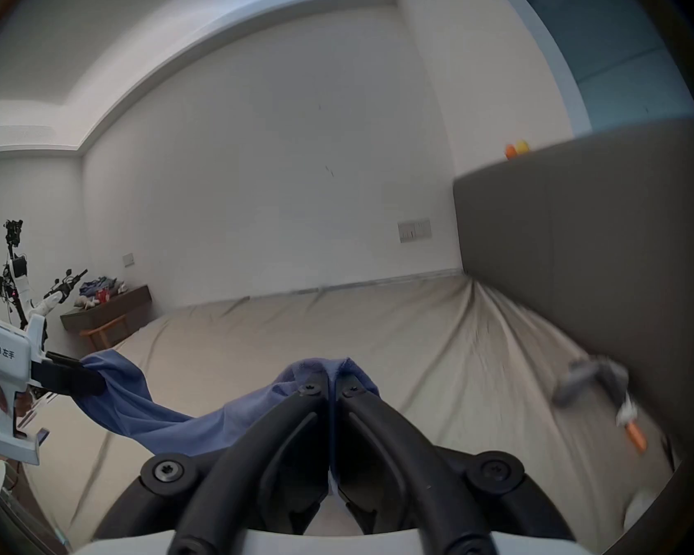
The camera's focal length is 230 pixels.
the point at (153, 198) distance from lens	1229 mm
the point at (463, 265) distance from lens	1183 mm
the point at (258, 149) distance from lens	1133 mm
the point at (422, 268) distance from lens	1257 mm
